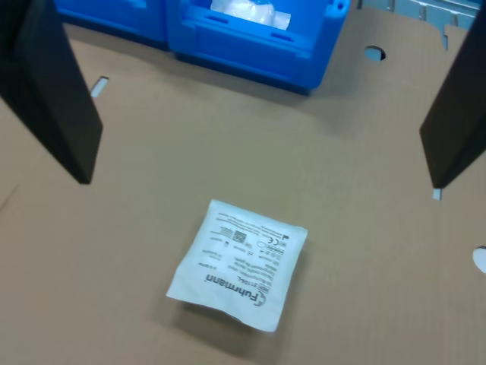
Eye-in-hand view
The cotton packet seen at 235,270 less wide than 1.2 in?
Nope.
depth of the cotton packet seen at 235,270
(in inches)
12.1
